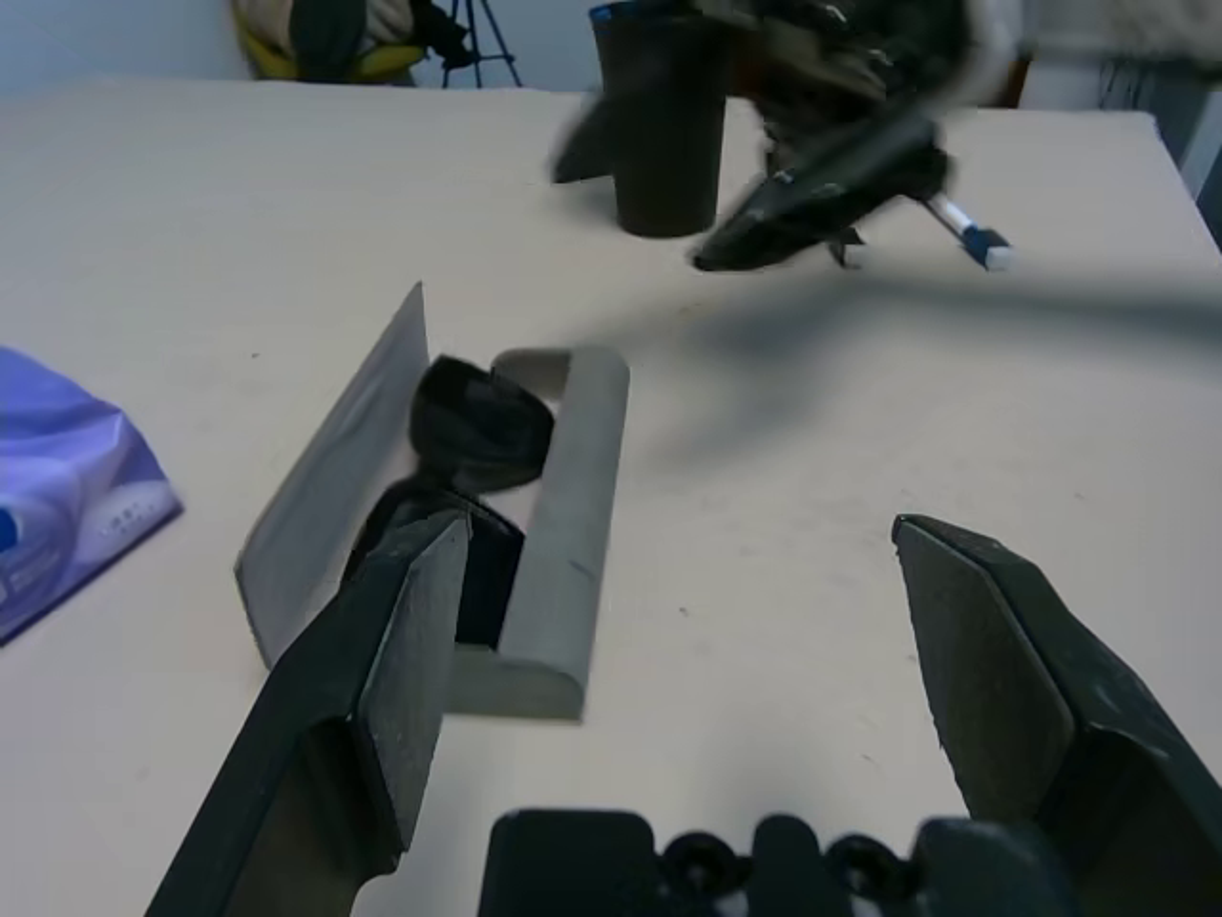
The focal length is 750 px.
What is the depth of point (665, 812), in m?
0.171
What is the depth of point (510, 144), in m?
0.607
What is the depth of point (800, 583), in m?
0.223
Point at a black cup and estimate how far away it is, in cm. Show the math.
Position in the image: (663, 58)
Opposite edges: (608, 124), (721, 110)
Size in pixels = √((721 - 608)² + (124 - 110)²) = 114 px
Actual size ≈ 6.1 cm
Depth = focal length · actual size / size in pixels = 750 · 6.1 / 114 = 40.1 cm
